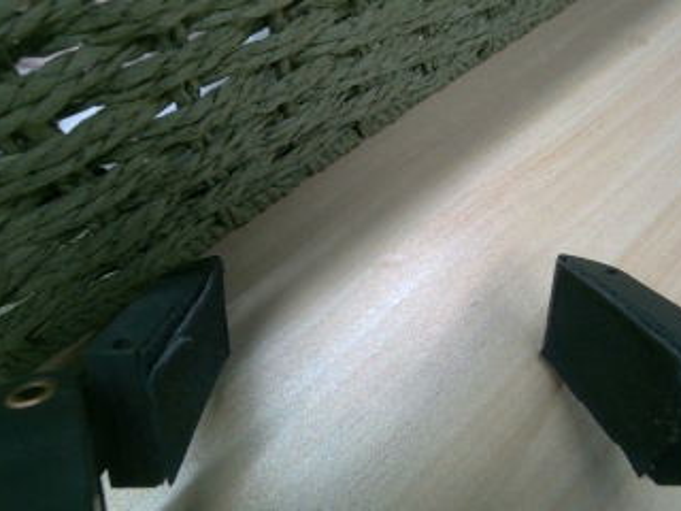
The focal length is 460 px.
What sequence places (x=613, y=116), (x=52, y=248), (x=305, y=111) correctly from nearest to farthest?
(x=52, y=248)
(x=305, y=111)
(x=613, y=116)

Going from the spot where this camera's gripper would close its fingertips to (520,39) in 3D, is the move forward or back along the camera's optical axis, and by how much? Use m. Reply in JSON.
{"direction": "forward", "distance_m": 0.045}

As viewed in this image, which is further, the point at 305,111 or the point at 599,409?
the point at 305,111

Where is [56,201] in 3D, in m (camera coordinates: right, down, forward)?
(-0.052, -0.010, 0.084)

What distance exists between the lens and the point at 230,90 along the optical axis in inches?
3.71

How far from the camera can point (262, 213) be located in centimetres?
12.3

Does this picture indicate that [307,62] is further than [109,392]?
Yes

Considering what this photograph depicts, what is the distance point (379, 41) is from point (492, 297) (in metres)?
0.069

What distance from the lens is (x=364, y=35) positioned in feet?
0.359

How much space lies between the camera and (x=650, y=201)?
0.412ft

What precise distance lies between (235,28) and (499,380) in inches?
3.55

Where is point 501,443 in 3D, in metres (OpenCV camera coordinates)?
(0.033, 0.039, 0.095)

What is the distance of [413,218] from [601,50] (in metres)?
0.099

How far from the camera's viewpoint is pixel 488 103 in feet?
0.471

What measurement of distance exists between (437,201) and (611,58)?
0.290ft

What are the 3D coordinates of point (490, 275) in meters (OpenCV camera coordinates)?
(0.037, 0.005, 0.114)

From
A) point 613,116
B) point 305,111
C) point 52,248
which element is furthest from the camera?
point 613,116

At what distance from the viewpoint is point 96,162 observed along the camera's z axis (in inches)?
3.34

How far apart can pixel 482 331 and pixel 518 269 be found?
0.78 inches

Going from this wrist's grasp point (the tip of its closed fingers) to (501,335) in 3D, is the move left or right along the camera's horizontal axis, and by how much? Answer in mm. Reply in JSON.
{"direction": "right", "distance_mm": 27}

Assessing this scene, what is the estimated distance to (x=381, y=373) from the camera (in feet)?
0.336

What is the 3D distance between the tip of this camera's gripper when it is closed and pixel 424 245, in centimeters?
1.6

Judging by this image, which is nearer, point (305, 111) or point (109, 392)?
point (109, 392)

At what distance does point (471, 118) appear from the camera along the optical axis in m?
0.141

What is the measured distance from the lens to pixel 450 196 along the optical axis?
4.97 inches

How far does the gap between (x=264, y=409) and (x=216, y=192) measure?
0.051 meters

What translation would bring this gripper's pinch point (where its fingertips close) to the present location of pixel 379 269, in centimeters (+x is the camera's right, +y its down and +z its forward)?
(0.0, -0.4, 0.2)
